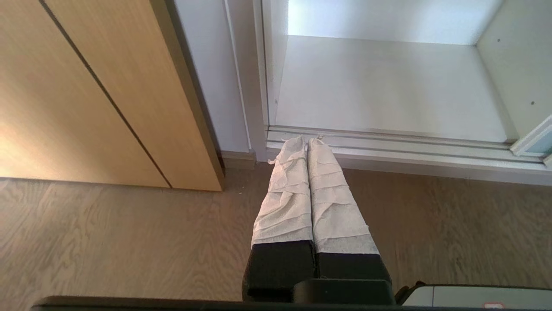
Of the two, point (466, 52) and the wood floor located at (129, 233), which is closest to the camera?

wood floor located at (129, 233)

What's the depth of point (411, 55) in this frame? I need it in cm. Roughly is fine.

109

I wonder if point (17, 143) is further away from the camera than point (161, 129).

Yep

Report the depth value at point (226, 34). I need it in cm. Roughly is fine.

52

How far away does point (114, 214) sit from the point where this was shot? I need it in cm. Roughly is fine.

82

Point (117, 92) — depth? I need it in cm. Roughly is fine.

52

